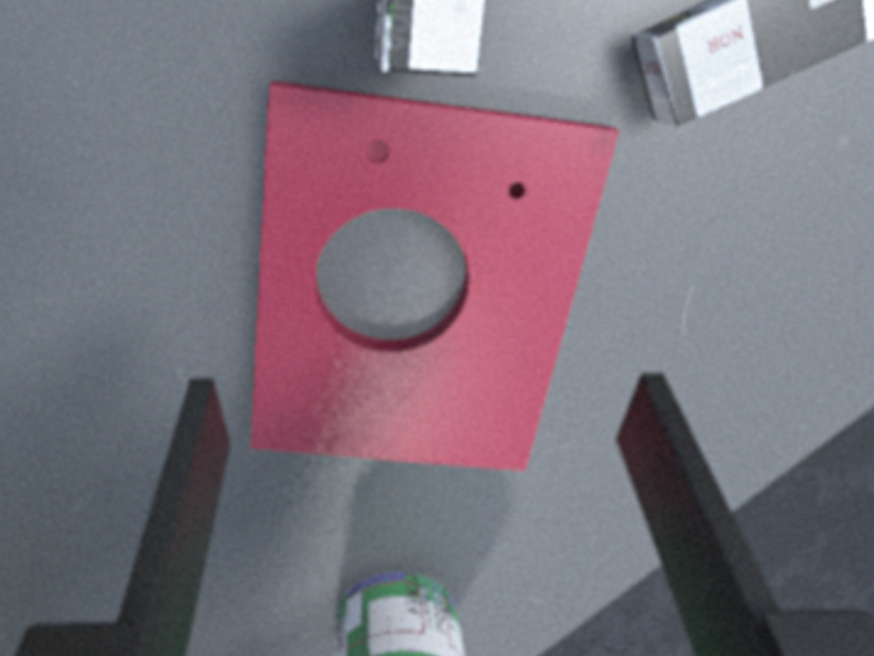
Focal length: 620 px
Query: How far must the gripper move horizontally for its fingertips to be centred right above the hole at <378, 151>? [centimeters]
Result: Approximately 4 cm
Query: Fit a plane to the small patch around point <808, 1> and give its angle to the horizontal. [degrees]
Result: Approximately 0°
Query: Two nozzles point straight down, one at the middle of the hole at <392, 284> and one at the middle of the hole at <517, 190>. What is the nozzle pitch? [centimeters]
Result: Approximately 5 cm
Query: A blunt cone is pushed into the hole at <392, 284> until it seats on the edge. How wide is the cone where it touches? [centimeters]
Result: Approximately 5 cm
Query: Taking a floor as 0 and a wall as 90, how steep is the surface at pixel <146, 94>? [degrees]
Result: Approximately 0°
